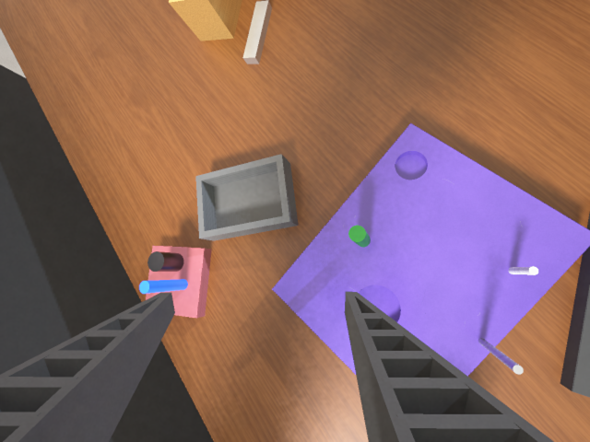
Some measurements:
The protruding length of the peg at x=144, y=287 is 2.2 in.
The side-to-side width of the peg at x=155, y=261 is 0.8 in.
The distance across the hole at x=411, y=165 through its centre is 1.1 in.
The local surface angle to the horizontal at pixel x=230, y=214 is 0°.
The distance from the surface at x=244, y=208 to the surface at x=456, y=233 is 8.4 in.
